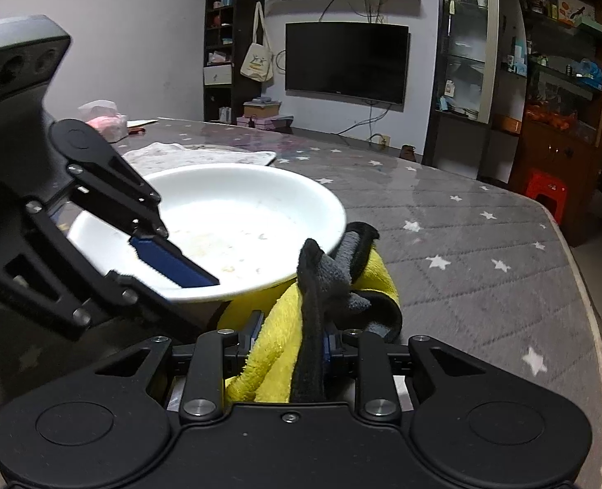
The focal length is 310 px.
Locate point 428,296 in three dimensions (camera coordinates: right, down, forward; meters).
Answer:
(0.099, 0.040, 0.223)

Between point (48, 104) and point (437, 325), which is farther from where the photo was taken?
point (48, 104)

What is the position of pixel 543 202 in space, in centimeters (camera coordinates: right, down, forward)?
(155.1, -26.1, 150.6)

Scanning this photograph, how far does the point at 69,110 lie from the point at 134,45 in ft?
2.381

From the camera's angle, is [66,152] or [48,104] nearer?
[66,152]

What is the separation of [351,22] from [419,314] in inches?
96.10

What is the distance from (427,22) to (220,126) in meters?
1.931

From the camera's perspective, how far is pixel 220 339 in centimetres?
8.7

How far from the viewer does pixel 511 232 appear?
13.04 inches

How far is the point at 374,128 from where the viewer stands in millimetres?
2263

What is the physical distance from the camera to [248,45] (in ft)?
7.469

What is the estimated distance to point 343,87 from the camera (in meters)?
2.204

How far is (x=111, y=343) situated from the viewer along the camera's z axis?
16.0 cm

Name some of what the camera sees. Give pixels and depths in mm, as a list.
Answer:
- table [476, 257]: 276 mm
- pink tissue pack [103, 121]: 588 mm
- stained white cloth [204, 156]: 510 mm

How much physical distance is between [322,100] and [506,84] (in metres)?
1.485

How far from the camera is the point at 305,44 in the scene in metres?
2.158

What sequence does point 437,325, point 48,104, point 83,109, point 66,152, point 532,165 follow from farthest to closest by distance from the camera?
point 532,165
point 48,104
point 83,109
point 437,325
point 66,152

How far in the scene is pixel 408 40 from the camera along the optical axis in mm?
1784
